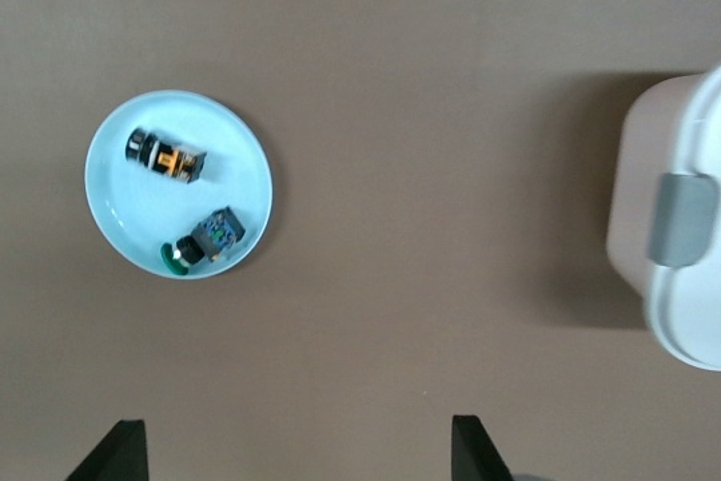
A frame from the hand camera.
the orange switch at [164, 158] offset left or right of the jaws: left by 14.8 cm
end effector approach distance the orange switch at [164, 158]: 32.3 cm
hand-cam up/down offset from the gripper's centerline to the orange switch at [164, 158]: up by 10.2 cm
